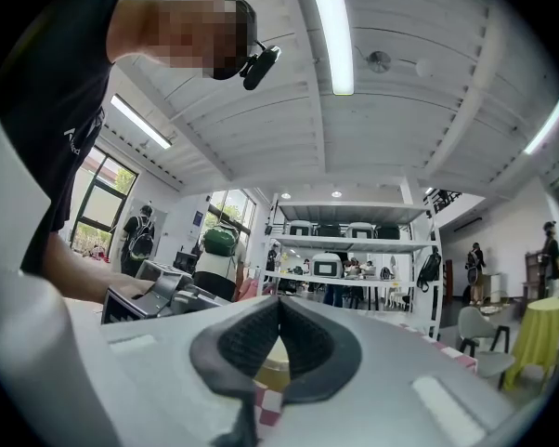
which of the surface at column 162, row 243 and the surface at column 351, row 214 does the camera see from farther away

The surface at column 162, row 243 is the farther one.

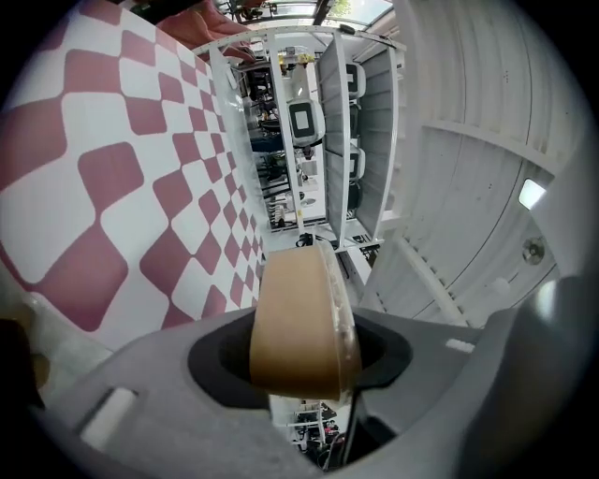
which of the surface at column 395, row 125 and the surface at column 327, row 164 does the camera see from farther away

The surface at column 327, row 164 is the farther one.

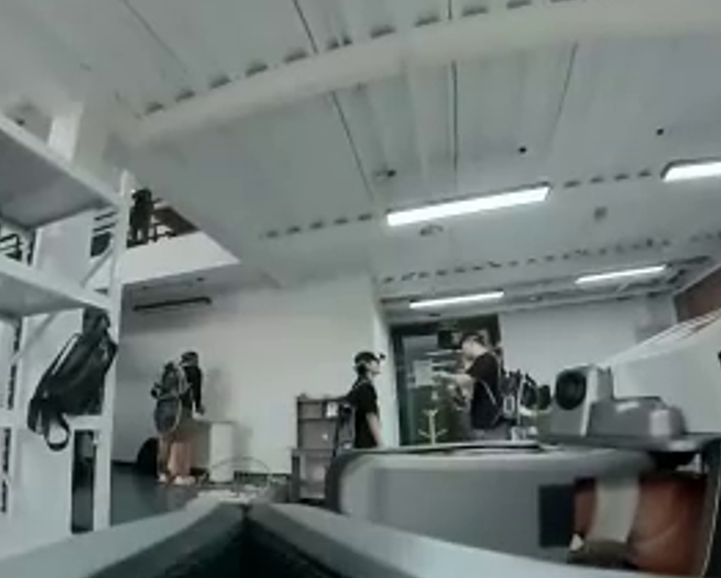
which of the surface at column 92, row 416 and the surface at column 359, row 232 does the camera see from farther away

The surface at column 359, row 232 is the farther one.

